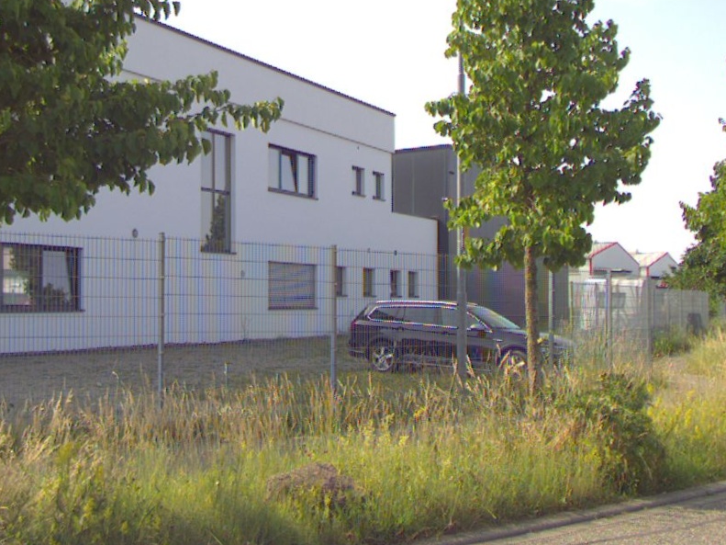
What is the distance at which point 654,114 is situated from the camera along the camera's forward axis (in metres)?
8.51

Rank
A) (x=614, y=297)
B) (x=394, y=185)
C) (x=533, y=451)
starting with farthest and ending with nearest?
(x=394, y=185) → (x=614, y=297) → (x=533, y=451)

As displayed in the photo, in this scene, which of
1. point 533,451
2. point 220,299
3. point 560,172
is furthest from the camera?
point 220,299

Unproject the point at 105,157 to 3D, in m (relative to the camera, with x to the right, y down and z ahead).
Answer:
(-1.50, -0.64, 5.09)

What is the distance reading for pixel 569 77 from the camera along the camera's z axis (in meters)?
8.22

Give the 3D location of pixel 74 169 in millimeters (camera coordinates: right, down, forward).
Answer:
(-1612, -555, 4888)

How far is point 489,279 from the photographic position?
45.6 feet

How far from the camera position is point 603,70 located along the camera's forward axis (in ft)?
26.4

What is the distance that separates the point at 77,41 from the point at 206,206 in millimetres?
23492

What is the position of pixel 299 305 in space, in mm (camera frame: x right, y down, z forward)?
(-2350, 1156, 32619)

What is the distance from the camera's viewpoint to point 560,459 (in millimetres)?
7779

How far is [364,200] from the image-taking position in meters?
37.3

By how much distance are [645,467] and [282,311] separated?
23.9m

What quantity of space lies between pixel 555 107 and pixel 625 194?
977mm

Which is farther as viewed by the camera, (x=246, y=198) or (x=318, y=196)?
(x=318, y=196)

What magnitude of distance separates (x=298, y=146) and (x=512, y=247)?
80.1 feet

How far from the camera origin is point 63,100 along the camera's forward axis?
14.6ft

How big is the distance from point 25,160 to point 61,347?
16629 mm

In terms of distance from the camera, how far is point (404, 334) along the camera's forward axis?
12478 mm

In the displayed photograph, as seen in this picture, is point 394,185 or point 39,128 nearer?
point 39,128

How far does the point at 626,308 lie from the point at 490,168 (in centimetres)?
1083

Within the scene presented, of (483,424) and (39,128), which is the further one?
(483,424)

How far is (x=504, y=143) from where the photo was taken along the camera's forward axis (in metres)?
8.29
